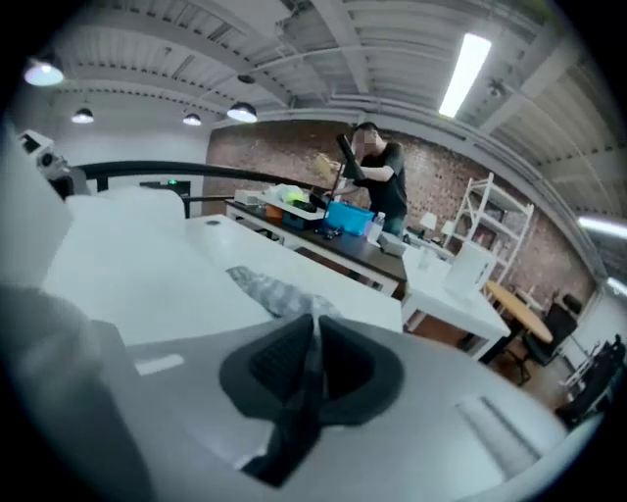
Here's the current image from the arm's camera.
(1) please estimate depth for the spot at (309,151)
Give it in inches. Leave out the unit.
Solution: 112.6
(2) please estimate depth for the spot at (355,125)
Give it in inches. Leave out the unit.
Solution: 91.6
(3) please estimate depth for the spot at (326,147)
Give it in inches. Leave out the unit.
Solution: 105.5
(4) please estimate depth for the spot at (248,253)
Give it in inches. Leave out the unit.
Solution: 15.6
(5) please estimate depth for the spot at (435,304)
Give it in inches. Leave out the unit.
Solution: 17.4
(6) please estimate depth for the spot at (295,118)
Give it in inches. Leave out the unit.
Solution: 108.8
